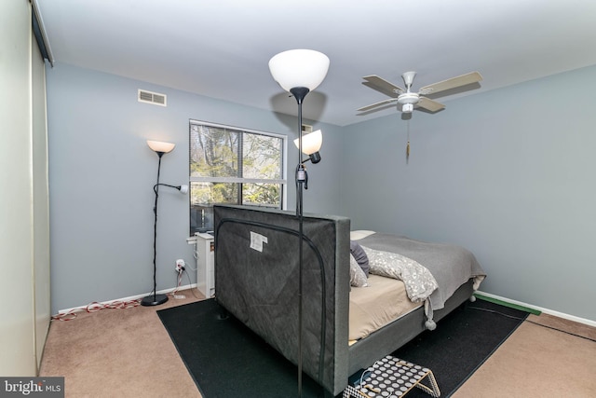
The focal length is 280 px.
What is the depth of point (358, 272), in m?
1.929
